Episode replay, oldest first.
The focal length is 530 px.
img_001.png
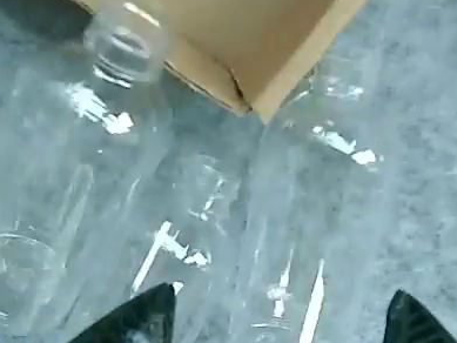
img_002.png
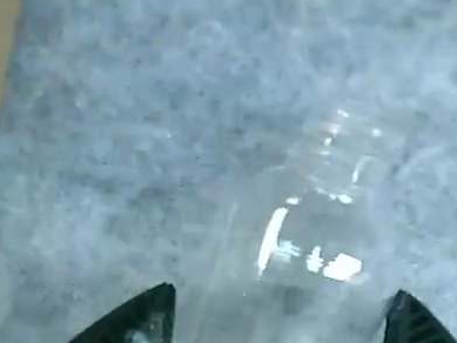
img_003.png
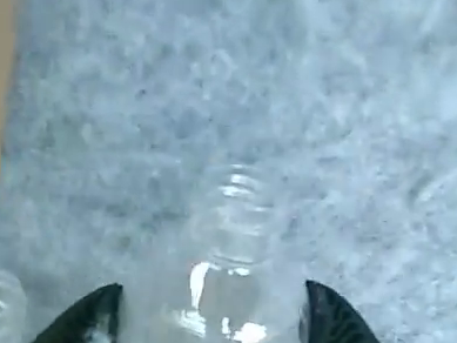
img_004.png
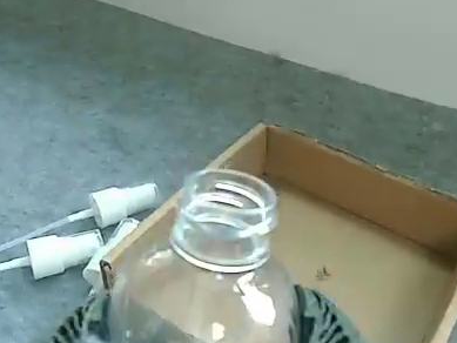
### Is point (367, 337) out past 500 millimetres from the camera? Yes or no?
No.

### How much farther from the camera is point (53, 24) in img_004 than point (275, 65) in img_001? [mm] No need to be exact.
402

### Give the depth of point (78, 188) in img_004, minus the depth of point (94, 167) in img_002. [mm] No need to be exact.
232

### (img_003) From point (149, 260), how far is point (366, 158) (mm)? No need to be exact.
57

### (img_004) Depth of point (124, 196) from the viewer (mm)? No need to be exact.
329

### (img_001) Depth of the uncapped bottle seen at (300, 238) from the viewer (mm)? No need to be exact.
194

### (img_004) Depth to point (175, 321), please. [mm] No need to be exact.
105

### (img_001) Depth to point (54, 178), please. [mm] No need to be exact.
186

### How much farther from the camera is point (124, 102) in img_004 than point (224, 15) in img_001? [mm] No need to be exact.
271

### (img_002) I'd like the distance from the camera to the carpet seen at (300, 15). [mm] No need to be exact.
111

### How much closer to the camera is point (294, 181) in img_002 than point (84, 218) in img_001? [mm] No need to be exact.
65

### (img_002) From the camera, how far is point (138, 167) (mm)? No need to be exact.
126

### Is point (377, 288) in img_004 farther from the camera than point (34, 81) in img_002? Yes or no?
Yes.

